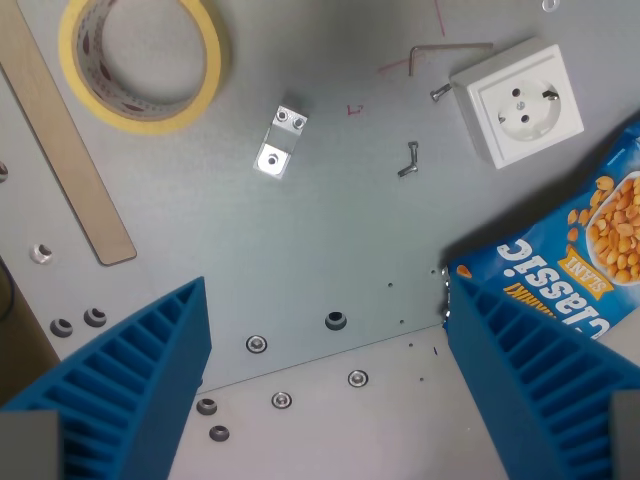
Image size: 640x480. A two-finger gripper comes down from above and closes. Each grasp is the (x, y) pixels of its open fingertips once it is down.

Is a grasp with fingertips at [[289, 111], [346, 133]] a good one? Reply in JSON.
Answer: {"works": false, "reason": "finger_hits_object"}

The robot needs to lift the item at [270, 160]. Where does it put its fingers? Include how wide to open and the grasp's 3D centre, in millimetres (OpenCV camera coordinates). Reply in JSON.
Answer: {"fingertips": [[253, 124], [308, 150]], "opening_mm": 44, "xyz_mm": [-29, -84, 442]}

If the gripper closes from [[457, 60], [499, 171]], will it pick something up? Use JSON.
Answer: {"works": true}

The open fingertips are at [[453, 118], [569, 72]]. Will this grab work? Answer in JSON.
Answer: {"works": true}

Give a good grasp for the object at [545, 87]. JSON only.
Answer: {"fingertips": [[455, 128], [571, 74]]}

